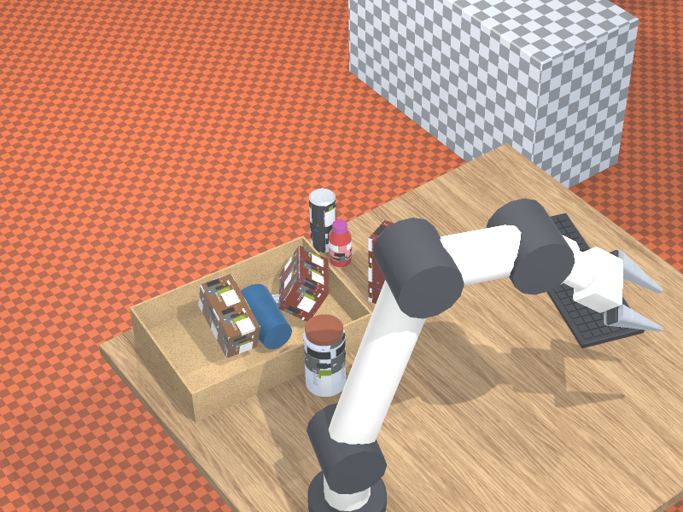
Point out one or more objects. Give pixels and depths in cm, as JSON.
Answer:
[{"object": "box", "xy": [304, 283], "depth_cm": 264.9}, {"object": "cup", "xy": [267, 317], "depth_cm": 264.6}]

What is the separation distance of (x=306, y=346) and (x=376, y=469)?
1.065 feet

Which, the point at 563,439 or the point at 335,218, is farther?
the point at 335,218

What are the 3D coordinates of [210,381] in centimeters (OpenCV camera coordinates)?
(-24.3, 23.2, 263.1)

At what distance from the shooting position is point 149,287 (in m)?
3.765

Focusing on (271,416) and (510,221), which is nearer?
(510,221)

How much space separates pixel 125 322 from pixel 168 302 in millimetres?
982

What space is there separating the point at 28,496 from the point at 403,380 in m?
1.094

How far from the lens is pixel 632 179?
406.5 centimetres

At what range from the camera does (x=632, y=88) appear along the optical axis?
4391 millimetres

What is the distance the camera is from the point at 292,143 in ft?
13.813

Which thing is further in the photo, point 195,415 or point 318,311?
point 318,311

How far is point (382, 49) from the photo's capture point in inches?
167.55

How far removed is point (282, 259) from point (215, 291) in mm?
242

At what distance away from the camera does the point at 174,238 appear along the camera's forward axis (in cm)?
390.7

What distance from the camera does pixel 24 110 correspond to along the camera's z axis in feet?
14.276

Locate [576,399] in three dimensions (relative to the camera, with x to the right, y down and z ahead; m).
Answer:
(0.430, 0.263, 2.588)

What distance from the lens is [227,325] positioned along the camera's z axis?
101.45 inches
